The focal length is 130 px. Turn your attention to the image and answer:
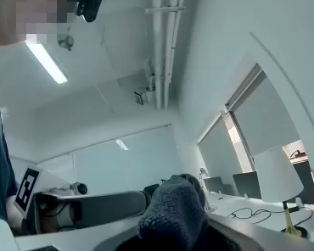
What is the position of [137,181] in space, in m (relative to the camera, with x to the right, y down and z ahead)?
(-0.470, 1.257, 2.754)

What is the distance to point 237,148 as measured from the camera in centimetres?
133.7

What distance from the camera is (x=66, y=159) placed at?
311.0 cm

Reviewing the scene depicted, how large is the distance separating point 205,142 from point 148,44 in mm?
2437

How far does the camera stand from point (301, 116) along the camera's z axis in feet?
1.351

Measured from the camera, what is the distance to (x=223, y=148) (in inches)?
64.35

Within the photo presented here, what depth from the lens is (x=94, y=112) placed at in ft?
11.680

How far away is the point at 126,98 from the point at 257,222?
12.211 ft

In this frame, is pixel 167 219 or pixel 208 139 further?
pixel 208 139

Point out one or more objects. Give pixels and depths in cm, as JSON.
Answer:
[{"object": "dark blue cloth", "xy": [170, 218], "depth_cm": 5.4}]

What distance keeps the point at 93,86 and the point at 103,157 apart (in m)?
1.996

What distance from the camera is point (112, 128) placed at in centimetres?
332.9

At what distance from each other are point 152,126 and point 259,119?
2545mm

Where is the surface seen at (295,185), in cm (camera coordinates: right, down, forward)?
(43.5, 17.3, 23.1)

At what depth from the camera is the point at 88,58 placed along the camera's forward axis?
2773 millimetres

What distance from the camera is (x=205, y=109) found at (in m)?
1.687

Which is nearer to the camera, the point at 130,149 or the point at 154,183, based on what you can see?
the point at 154,183

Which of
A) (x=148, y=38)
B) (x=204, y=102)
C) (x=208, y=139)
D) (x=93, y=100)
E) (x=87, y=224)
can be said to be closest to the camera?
(x=87, y=224)
